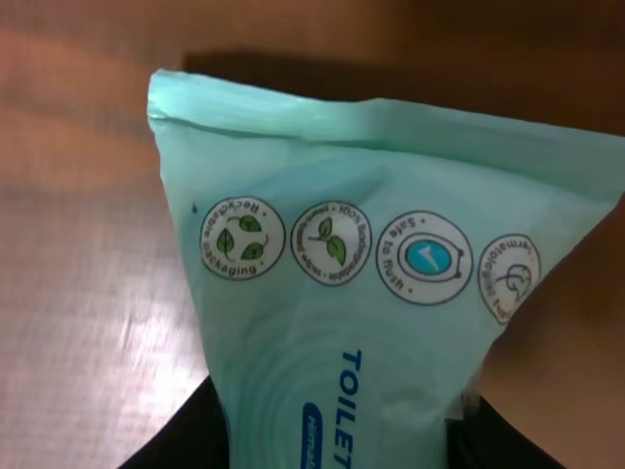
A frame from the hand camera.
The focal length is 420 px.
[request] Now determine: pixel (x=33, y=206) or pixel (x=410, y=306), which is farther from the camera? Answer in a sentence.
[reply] Depth comparison of pixel (x=33, y=206) and pixel (x=410, y=306): the farther is pixel (x=33, y=206).
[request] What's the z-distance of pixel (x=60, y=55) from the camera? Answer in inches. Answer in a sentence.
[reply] From the lens, pixel (x=60, y=55) is about 3 in away.
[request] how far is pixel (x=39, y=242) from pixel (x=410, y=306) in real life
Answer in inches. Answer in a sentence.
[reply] The 3D distance between pixel (x=410, y=306) and pixel (x=39, y=242) comes to 3 in.
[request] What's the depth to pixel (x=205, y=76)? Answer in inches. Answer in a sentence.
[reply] The distance between the lens and pixel (x=205, y=76) is 3 in.
